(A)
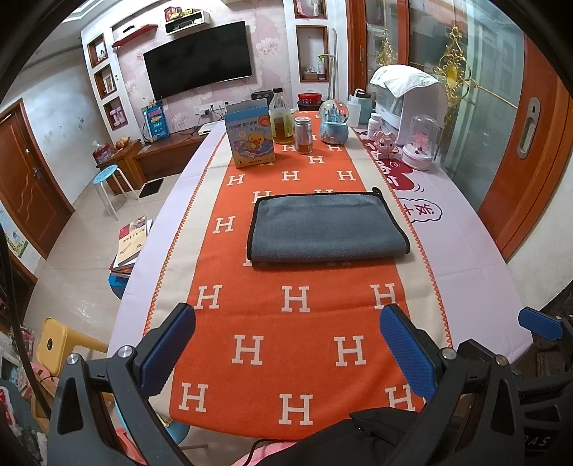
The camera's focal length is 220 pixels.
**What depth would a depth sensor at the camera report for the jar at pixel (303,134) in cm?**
I'd say 60.8 centimeters.

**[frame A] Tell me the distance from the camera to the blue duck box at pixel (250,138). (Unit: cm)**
It's roughly 56.5 centimeters from the lens.

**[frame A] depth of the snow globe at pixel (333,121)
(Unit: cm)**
The camera is 64.8 centimeters from the snow globe at pixel (333,121).

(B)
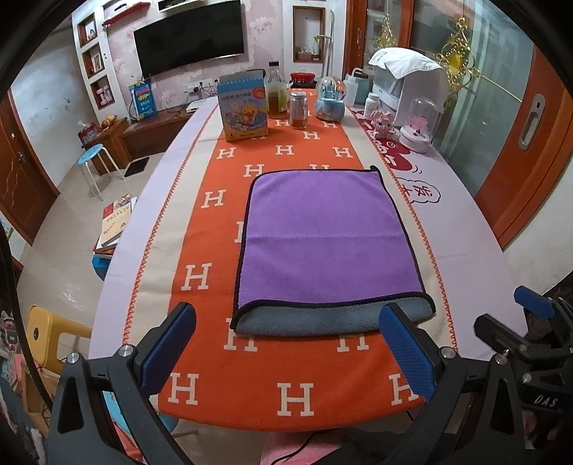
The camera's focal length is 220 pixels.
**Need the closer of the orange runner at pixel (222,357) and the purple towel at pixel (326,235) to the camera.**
The closer one is the orange runner.

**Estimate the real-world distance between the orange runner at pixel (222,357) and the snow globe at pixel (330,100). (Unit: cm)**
Around 72.7 centimeters.

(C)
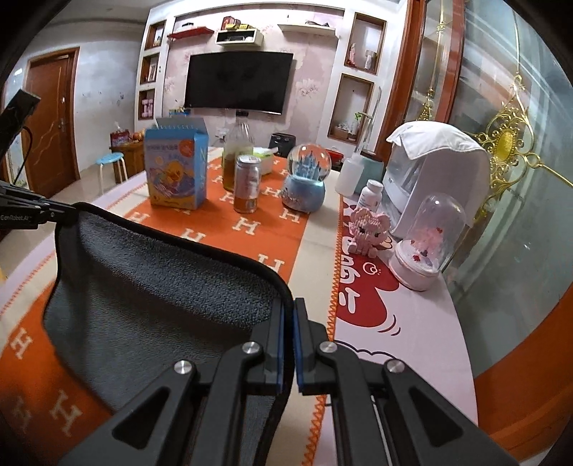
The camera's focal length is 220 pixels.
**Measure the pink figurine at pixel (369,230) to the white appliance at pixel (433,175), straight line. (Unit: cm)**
That's roughly 19.1 centimeters.

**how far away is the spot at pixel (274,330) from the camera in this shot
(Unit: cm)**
Approximately 8.9 centimeters.

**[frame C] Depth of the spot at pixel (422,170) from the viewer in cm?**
Approximately 37.0 centimeters.

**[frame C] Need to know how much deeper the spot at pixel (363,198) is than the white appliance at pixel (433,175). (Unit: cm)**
Looks like 12.8 centimeters.

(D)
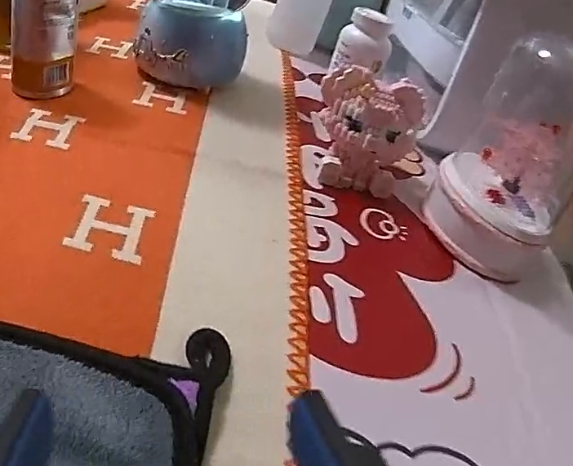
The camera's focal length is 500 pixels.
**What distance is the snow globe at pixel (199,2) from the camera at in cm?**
Its depth is about 39.6 centimeters.

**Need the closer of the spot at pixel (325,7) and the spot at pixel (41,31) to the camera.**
the spot at pixel (41,31)

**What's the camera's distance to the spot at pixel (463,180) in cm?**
It's 35.7 centimeters away.

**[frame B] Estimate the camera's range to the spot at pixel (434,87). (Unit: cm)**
The spot at pixel (434,87) sits about 46.1 centimeters away.

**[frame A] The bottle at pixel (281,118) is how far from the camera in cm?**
Looks like 64.5 centimeters.

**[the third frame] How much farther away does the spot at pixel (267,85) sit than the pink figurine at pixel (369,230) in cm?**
Just about 124.3 centimeters.

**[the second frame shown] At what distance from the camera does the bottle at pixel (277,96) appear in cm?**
Depth: 58.6 centimeters.

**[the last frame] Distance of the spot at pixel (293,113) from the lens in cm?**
Approximately 44.9 centimeters.

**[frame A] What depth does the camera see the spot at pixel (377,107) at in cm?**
About 73.2 centimeters.

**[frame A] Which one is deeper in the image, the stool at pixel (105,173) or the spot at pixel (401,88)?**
It would be the stool at pixel (105,173).

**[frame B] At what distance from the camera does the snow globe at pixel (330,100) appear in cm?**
The snow globe at pixel (330,100) sits about 58.6 centimeters away.

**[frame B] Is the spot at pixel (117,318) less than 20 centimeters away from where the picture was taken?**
No

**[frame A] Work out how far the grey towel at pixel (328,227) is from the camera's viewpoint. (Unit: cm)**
Estimated at 43.0 centimeters.

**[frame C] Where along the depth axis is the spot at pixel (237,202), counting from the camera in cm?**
Its depth is about 44.5 centimeters.

